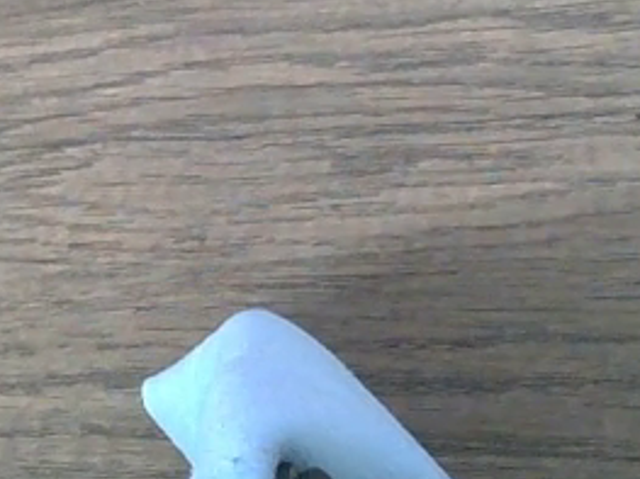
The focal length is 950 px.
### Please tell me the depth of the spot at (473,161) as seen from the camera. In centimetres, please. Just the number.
23.1

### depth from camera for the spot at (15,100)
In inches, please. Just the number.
10.8

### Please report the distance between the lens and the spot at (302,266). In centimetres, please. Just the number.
23.2

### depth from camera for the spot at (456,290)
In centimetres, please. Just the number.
22.1

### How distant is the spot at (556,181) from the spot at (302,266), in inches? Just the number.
2.5

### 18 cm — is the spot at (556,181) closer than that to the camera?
Nope

